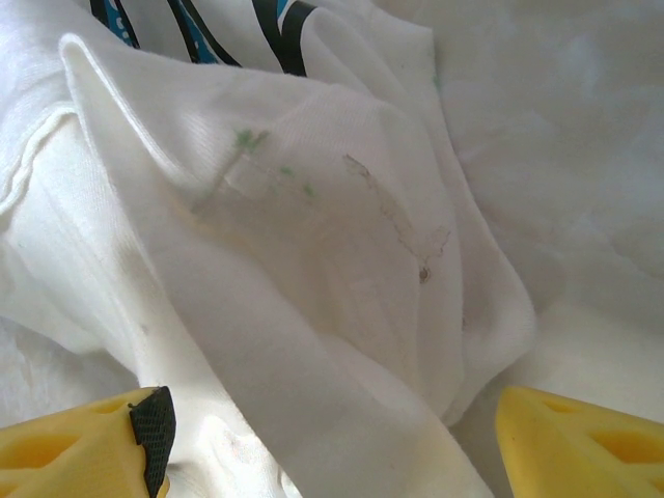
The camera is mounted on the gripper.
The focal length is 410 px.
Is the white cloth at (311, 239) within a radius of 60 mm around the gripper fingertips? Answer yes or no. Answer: yes
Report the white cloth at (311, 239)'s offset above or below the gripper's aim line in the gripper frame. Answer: 38 mm up
